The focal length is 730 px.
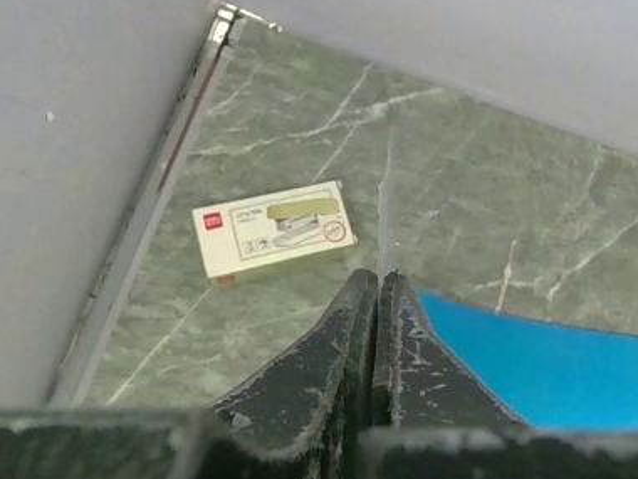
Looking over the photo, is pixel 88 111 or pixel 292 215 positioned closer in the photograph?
pixel 88 111

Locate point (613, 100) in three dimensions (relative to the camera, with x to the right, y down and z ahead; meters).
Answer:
(0.254, -0.120, 0.595)

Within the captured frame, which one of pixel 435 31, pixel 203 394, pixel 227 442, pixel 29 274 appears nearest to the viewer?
pixel 227 442

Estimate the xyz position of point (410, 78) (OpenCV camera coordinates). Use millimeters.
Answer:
(83, -146, 644)

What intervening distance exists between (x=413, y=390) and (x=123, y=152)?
480 millimetres

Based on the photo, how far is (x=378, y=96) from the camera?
24.99 inches

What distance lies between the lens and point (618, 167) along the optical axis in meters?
0.641

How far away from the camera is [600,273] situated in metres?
0.608

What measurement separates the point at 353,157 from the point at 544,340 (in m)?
0.221

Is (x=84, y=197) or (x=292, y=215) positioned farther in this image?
(x=292, y=215)

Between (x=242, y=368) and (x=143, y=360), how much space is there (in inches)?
2.79

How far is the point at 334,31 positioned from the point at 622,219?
1.010 ft

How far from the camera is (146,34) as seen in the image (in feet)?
1.628

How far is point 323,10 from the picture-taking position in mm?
617

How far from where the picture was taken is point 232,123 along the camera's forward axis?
0.613 metres

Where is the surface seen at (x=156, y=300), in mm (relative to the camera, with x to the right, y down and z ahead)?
(-119, 44, 564)

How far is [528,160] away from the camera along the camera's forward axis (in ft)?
2.077

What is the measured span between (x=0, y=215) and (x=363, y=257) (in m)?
0.291

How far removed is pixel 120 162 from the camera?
536 millimetres

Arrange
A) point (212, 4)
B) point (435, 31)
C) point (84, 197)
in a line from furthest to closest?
point (212, 4) > point (435, 31) > point (84, 197)

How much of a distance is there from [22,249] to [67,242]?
6.8 cm

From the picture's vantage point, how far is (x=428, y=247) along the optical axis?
59.9 centimetres
